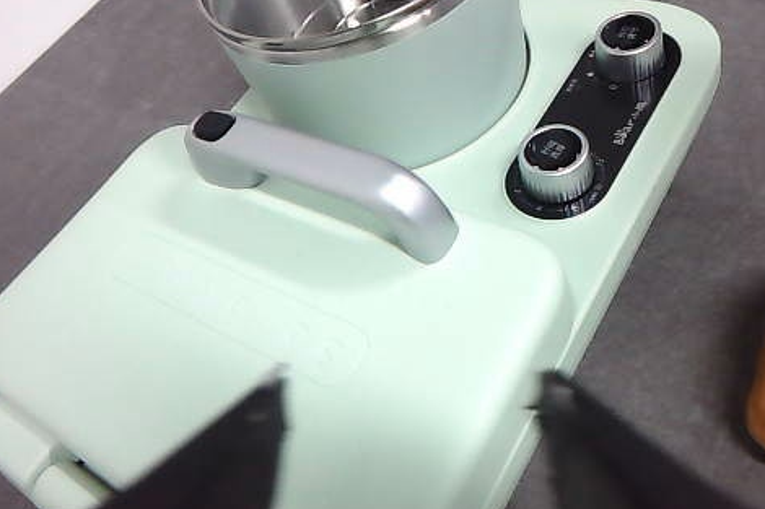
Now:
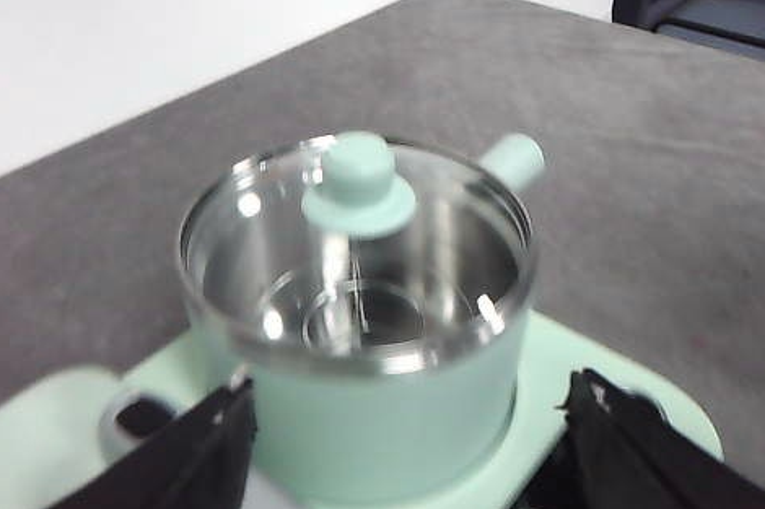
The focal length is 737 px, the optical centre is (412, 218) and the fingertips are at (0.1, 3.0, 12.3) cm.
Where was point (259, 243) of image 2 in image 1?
out of view
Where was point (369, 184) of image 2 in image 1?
out of view
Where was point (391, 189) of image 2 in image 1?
out of view
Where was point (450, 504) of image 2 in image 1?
[485, 142]
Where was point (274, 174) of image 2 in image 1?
out of view
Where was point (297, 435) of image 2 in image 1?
[344, 113]
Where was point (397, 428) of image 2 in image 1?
[419, 83]
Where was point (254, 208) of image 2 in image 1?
out of view
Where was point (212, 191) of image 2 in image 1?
out of view
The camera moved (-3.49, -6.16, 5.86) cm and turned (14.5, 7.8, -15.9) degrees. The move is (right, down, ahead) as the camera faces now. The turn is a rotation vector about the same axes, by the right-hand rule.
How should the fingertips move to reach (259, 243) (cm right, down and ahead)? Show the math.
In image 1: out of view, so can't triangulate
Depth by eye ≈ 36.5 cm
Right of the camera = (x - centre x) * depth / focal length = (259 - 412) * 36.5 / 737 = -7.6 cm
Down from the camera = (y - centre y) * depth / focal length = (243 - 218) * 36.5 / 737 = 1.2 cm
Offset = (right, down, depth) - fingertips = (-7.6, 1.2, 36.5) - (0.1, 3.0, 12.3) = (-7.7, -1.8, 24.2) cm
Would closing now pinch that exact spot? no
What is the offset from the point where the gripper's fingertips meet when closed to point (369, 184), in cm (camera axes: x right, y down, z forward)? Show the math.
In image 1: out of view, so can't triangulate
Depth by eye ≈ 30.3 cm
Right of the camera = (x - centre x) * depth / focal length = (369 - 412) * 30.3 / 737 = -1.8 cm
Down from the camera = (y - centre y) * depth / focal length = (184 - 218) * 30.3 / 737 = -1.4 cm
Offset = (right, down, depth) - fingertips = (-1.8, -1.4, 30.3) - (0.1, 3.0, 12.3) = (-1.9, -4.4, 18.0) cm
Would closing now pinch that exact spot? no
